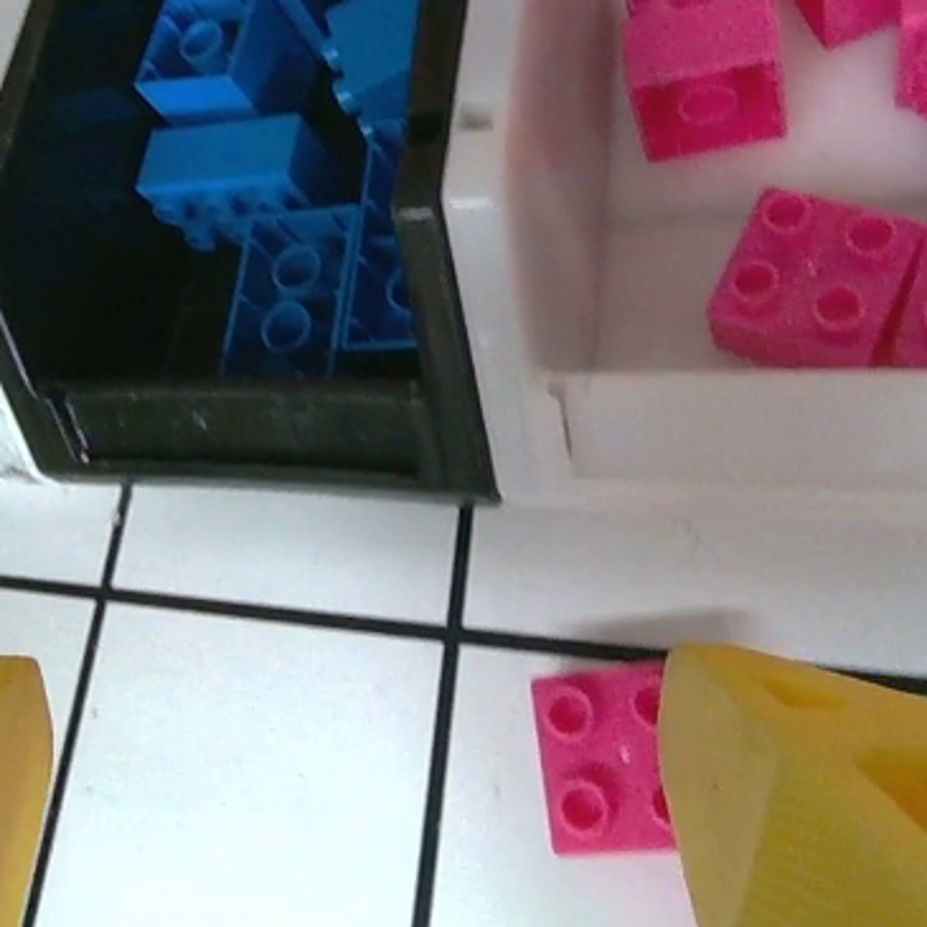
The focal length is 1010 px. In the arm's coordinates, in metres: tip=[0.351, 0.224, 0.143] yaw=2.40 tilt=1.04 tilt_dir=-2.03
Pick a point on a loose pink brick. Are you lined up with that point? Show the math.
Loose pink brick: at (603, 758)
Spot straight below the gripper: (610, 792)
Gap right in the image ≈ -0.001 m
Gap up in the image ≈ 0.006 m
Image right, in the arm's axes = (cos(yaw), sin(yaw)) = (cos(2.40), sin(2.40)) = (-0.737, 0.675)
Image up, in the arm's axes = (-sin(yaw), cos(yaw)) = (-0.675, -0.737)
Move = gap right × image right + gap up × image up = -0.001 × (-0.737, 0.675) + 0.006 × (-0.675, -0.737) = (-0.003, -0.005) m
New position = tip + move = (0.351, 0.224) + (-0.003, -0.005) = (0.348, 0.219) m
Distance to move = √((-0.003)² + (-0.005)²) = 0.006 m
Lined up (within 0.02 m)? 0.006 < 0.02, so yes
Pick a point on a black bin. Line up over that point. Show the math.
Black bin: at (278, 453)
Spot straight below the gripper: (610, 792)
Gap right in the image ≈ -0.060 m
Gap up in the image ≈ 0.070 m
Image right, in the arm's axes = (cos(yaw), sin(yaw)) = (cos(2.40), sin(2.40)) = (-0.737, 0.675)
Image up, in the arm's axes = (-sin(yaw), cos(yaw)) = (-0.675, -0.737)
Move = gap right × image right + gap up × image up = -0.060 × (-0.737, 0.675) + 0.070 × (-0.675, -0.737) = (-0.003, -0.092) m
New position = tip + move = (0.351, 0.224) + (-0.003, -0.092) = (0.348, 0.132) m
Distance to move = √((-0.003)² + (-0.092)²) = 0.092 m
Lined up before moving (within 0.02 m)? 0.092 ≥ 0.02, so no
